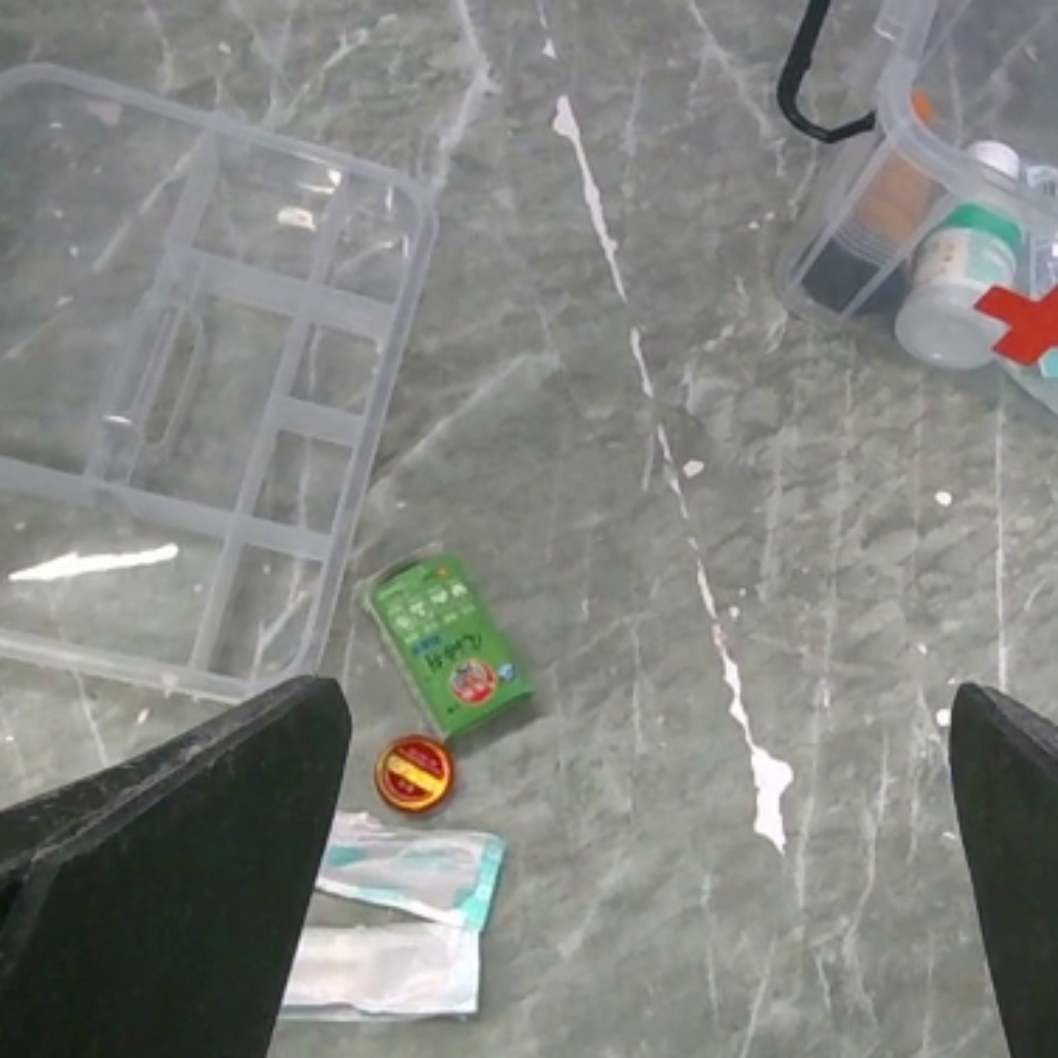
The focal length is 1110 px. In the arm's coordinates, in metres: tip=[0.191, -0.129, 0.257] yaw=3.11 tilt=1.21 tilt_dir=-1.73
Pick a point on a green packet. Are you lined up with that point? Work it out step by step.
Green packet: at (457, 657)
Going straight down, the gripper lands at: (471, 845)
Error right in the picture: about -0.011 m
Error up in the picture: about 0.061 m
Picture right, in the arm's axes = (cos(yaw), sin(yaw)) = (cos(3.11), sin(3.11)) = (-1.000, 0.032)
Picture up, in the arm's axes = (-sin(yaw), cos(yaw)) = (-0.032, -1.000)
Move = error right * picture right + error up * picture up = -0.011 * (-1.000, 0.032) + 0.061 * (-0.032, -1.000) = (0.009, -0.061) m
Target = tip + move = (0.191, -0.129) + (0.009, -0.061) = (0.200, -0.190) m
Distance to move = sqrt(0.009^2 + (-0.061)^2) = 0.062 m
Lined up (within 0.02 m)? 0.062 >= 0.02, so no
